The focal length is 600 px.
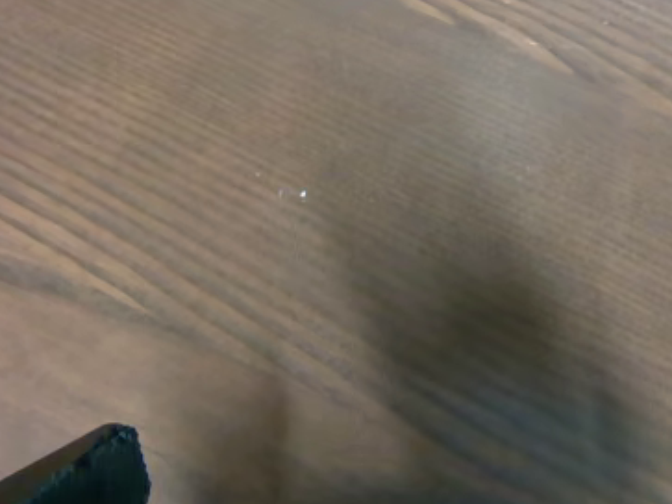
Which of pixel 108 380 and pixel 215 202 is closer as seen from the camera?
pixel 108 380

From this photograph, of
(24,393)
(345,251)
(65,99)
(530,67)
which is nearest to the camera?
(24,393)

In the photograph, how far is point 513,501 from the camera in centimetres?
17.4

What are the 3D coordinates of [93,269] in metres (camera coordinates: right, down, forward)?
(-0.078, 0.006, 0.207)

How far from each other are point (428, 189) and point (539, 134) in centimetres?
5.8

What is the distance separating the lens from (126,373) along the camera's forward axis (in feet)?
0.624

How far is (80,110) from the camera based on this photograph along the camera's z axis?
23.8cm

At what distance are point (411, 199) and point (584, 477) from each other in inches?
4.39

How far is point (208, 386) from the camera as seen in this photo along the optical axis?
18.9 cm

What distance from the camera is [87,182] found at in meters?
0.223

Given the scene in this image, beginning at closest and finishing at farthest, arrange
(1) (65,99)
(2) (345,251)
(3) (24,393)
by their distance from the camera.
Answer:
1. (3) (24,393)
2. (2) (345,251)
3. (1) (65,99)

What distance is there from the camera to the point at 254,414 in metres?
0.185

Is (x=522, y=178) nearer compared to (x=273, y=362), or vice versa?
(x=273, y=362)

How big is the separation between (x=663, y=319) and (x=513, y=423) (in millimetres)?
71

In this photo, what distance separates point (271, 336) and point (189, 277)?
0.113 ft

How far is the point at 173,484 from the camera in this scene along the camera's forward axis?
0.575 ft

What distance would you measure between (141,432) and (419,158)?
135mm

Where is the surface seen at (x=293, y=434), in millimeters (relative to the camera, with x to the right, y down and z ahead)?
(-12, 54, 182)

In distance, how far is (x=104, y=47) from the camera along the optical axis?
0.254m

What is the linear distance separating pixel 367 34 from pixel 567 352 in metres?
0.162

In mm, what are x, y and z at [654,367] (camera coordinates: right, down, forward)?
(109, 40, 194)

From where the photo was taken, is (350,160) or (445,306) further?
(350,160)

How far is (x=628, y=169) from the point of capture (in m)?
0.236
